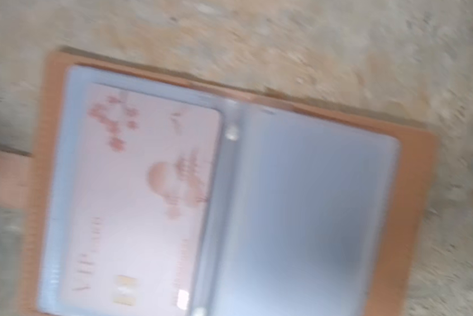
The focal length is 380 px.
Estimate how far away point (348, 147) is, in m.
0.156
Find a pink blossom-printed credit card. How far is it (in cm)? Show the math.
Location: (147, 138)
Edge pixels: (72, 195), (204, 220)
Size in the image = √((204 - 72)² + (220 - 195)²) = 134 px
Physical size ≈ 5.6 cm
Depth = focal length × physical size / size in the image = 380 × 5.6 / 134 = 15.9 cm
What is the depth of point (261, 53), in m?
0.155
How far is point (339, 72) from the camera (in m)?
0.155
